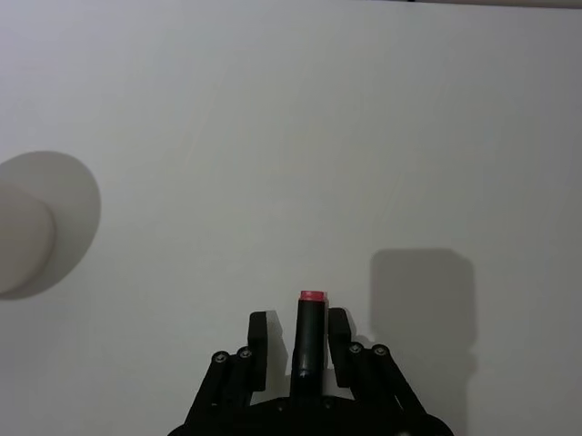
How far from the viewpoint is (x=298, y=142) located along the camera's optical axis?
222mm

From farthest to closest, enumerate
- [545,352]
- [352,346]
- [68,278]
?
[68,278]
[545,352]
[352,346]

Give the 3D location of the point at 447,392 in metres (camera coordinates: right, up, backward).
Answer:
(0.080, -0.088, -0.178)

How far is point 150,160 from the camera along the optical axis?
0.740 feet

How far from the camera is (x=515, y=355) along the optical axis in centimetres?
18.1

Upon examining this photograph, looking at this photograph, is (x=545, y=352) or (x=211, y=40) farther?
(x=211, y=40)

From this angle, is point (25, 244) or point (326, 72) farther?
point (326, 72)

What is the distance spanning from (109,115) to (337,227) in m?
0.168

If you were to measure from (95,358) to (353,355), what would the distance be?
14.2cm

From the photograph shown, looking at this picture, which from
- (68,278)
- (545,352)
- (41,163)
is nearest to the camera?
(545,352)

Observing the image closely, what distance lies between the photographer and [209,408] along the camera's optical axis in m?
0.123

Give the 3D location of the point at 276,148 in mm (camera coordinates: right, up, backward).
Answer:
(-8, 43, -222)

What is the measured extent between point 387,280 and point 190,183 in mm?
129

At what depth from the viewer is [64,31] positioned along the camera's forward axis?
26.3 cm

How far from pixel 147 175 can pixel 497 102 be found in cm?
22.3

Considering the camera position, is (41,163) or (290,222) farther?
(41,163)

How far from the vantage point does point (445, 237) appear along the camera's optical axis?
7.88 inches

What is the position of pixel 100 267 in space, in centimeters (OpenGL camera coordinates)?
(-11.0, -2.9, -20.7)

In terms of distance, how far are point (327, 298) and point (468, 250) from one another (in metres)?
0.083

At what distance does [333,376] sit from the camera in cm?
17.9

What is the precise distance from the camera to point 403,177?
21.1 cm

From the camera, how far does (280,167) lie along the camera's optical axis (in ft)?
0.716

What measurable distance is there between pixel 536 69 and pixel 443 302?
0.162 meters
